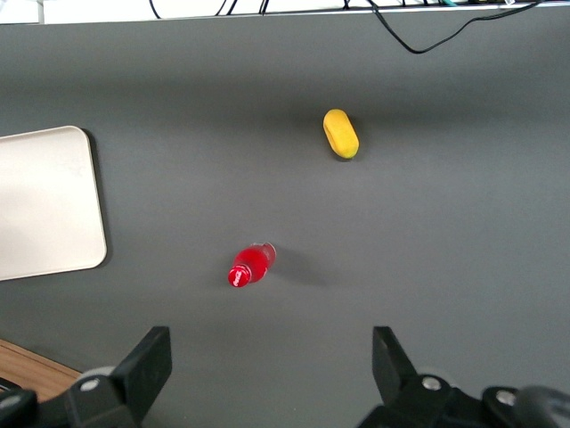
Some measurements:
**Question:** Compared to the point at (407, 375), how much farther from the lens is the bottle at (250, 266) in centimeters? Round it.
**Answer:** The gap is 40 centimeters.

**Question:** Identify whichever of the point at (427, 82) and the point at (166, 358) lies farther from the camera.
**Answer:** The point at (427, 82) is further away.

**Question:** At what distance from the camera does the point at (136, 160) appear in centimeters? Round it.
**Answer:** 66 centimeters.

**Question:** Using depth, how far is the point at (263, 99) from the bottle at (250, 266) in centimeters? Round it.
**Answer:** About 31 centimeters, straight-line.

